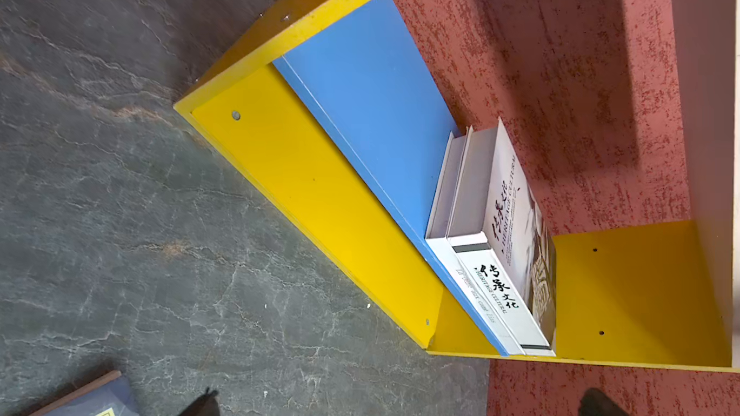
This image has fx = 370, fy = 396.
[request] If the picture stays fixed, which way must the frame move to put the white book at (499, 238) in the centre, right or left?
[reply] right
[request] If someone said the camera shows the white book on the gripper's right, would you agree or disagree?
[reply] agree
